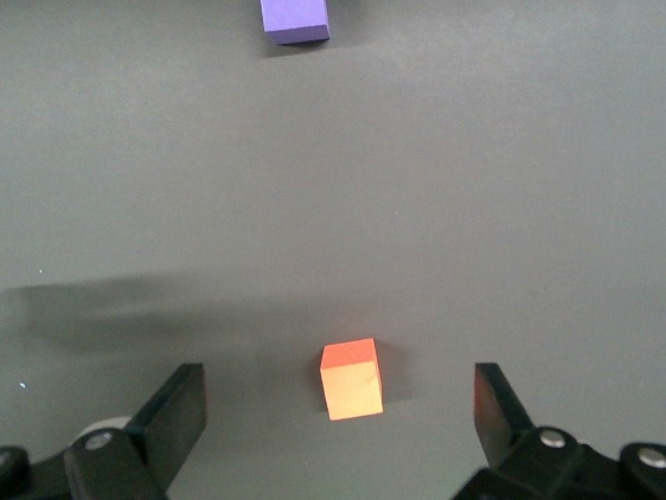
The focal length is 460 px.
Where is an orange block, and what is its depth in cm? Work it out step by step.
Location: (352, 378)
Edges: (345, 342), (357, 417)
Span in the image = sqrt((357 - 345)^2 + (417 - 342)^2) = 76 px
Actual span: about 8.4 cm
Distance = focal length * actual span / span in the image = 460 * 8.4 / 76 = 50.8 cm
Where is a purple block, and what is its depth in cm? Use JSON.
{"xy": [294, 2], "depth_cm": 44.8}
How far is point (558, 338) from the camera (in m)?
0.556
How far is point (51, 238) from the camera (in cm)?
54.1
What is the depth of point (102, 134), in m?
0.522
